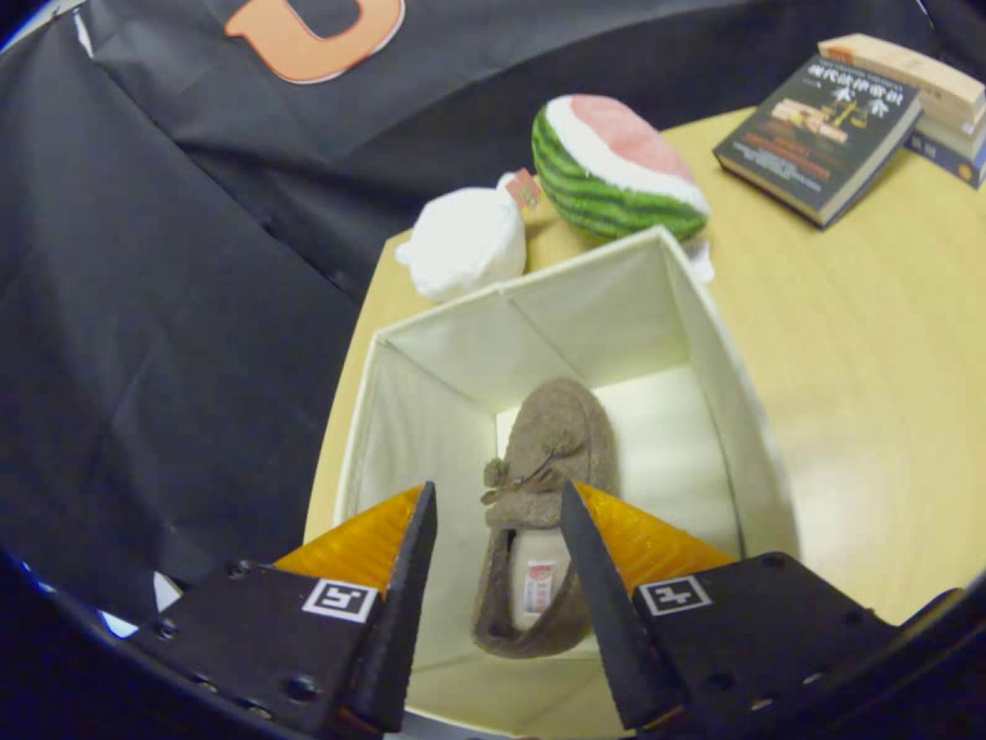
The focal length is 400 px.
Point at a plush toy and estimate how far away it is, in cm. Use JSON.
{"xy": [461, 252], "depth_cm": 40.9}
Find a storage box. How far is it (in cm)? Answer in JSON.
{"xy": [605, 321], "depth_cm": 25.6}
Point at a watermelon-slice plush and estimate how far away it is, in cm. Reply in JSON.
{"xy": [616, 177], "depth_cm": 32.4}
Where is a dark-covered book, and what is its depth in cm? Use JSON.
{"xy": [788, 137], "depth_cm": 32.8}
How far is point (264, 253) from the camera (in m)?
0.76
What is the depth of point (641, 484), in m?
0.25
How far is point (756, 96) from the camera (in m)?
0.53
